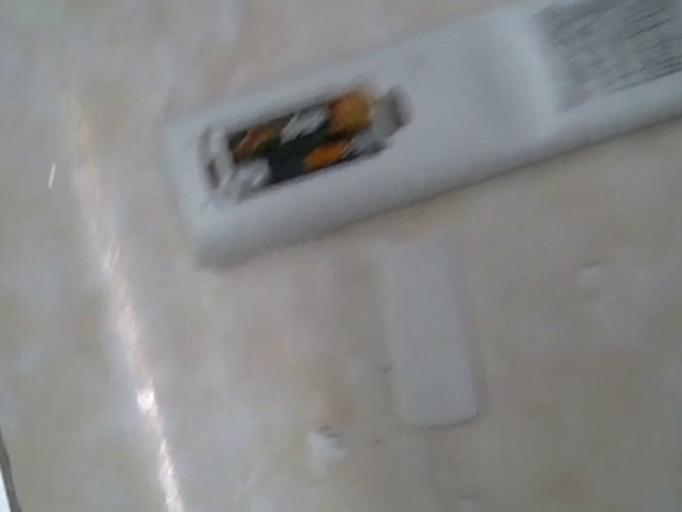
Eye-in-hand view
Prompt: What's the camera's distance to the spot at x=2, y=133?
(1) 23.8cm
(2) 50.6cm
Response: (1)

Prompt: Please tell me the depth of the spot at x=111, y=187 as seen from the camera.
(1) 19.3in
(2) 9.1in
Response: (2)

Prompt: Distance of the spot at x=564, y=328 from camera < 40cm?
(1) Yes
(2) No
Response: (1)

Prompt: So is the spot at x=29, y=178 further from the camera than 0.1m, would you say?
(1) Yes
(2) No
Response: (1)

